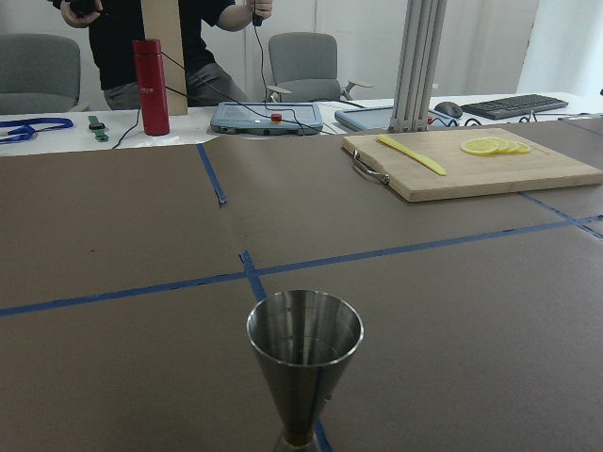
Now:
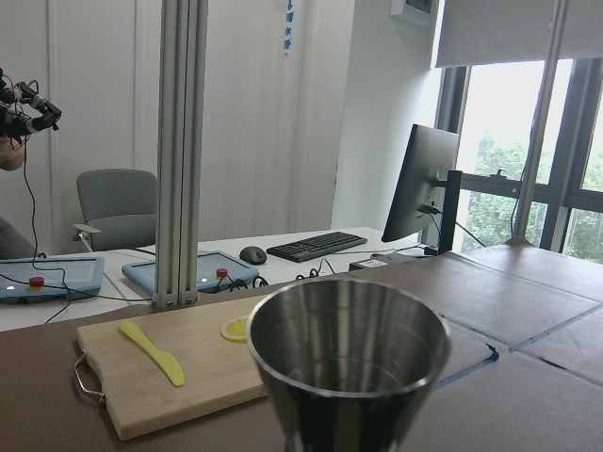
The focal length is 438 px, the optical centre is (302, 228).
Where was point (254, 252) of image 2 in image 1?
[450, 107]
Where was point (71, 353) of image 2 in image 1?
[343, 154]
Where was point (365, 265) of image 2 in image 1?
[577, 118]
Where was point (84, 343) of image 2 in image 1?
[354, 145]
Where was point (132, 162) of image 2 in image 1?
[313, 26]
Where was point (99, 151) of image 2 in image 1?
[285, 14]
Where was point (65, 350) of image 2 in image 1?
[337, 152]
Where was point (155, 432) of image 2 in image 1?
[431, 201]
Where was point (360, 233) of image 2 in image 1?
[558, 97]
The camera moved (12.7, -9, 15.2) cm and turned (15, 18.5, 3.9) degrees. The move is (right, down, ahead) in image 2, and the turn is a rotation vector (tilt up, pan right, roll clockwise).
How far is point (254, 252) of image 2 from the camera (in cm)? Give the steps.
Same point in image 1: (450, 107)
Lens distortion: small
Corrected for the turn = (450, 107) rotated by (-15, -18.5, -3.9) degrees = (296, 224)
Parallax in x = 296 - 254 = 42 px
Pixels from centre = 296 - 302 = -6 px
Depth = (focal length · move right - pixels from centre · move ahead) / parallax = (438 · 12.7 - (-6) · 15.2) / 42 = (5562.6 - (-91.2)) / 42 = 5653.8 / 42 = 134.6 cm
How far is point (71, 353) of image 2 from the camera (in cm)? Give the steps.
Same point in image 1: (343, 154)
Lens distortion: small
Corrected for the turn = (343, 154) rotated by (-15, -18.5, -3.9) degrees = (198, 272)
Parallax in x = 198 - 71 = 127 px
Pixels from centre = 198 - 302 = -104 px
Depth = (focal length · move right - pixels from centre · move ahead) / parallax = (438 · 12.7 - (-104) · 15.2) / 127 = (5562.6 - (-1580.8)) / 127 = 7143.4 / 127 = 56.2 cm
